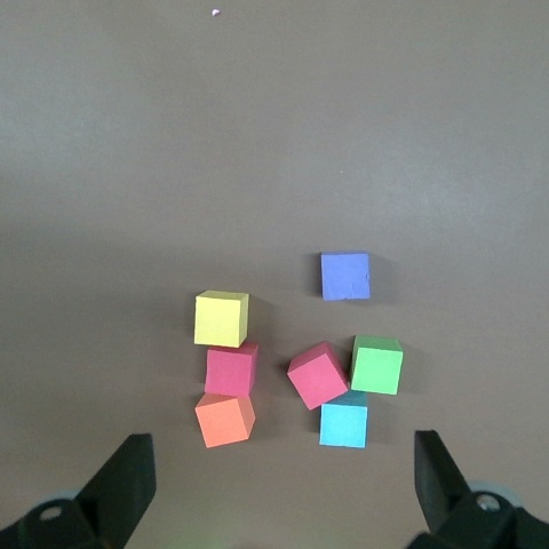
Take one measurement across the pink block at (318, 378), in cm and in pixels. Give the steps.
Actual size ≈ 7.0 cm
Edges: (305, 352), (329, 399)
Size in pixels = √((329 - 305)² + (399 - 352)²) = 53 px
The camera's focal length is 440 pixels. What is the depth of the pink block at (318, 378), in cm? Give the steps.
Depth = focal length · actual size / size in pixels = 440 · 7.0 / 53 = 58.1 cm
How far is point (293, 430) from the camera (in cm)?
65.1
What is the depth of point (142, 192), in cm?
61.6
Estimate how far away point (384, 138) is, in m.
0.593
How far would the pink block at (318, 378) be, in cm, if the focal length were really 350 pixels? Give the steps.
Depth = focal length · actual size / size in pixels = 350 · 7.0 / 53 = 46.2 cm
